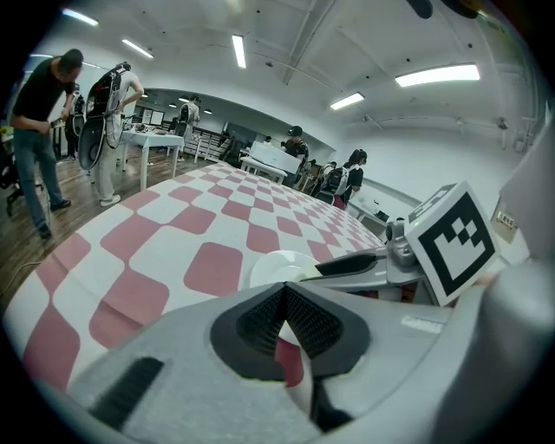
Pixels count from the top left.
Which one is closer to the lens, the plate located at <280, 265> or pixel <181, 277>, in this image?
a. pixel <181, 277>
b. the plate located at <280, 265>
a
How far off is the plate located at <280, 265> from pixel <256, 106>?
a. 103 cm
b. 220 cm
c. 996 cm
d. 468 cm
d
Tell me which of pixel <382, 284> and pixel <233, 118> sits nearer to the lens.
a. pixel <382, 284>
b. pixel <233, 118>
a
